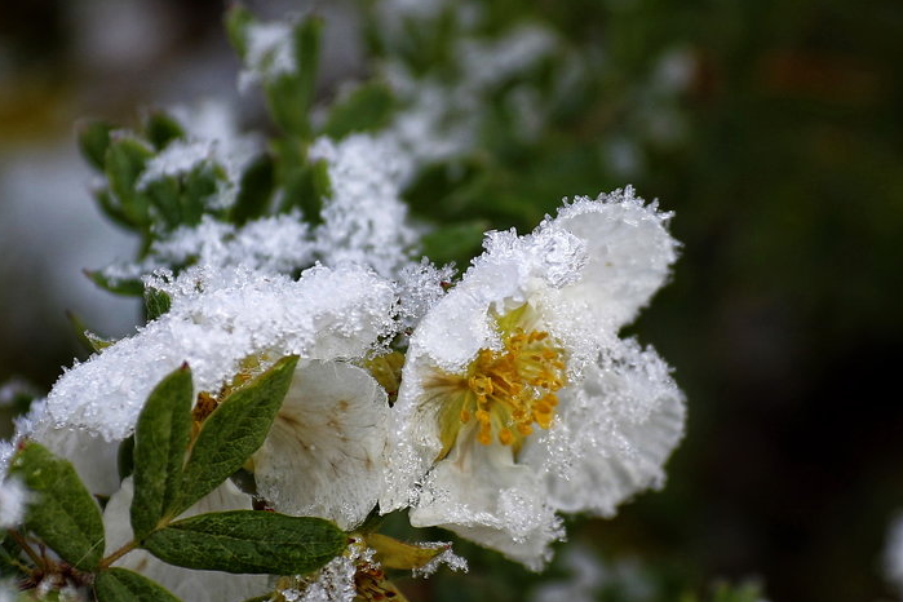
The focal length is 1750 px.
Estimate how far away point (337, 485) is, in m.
0.120
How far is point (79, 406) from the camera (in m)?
0.118
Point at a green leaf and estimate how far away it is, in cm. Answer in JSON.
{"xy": [248, 543], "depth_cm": 11.6}
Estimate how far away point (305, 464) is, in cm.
12.1
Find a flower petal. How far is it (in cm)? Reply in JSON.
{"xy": [326, 445], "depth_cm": 12.0}
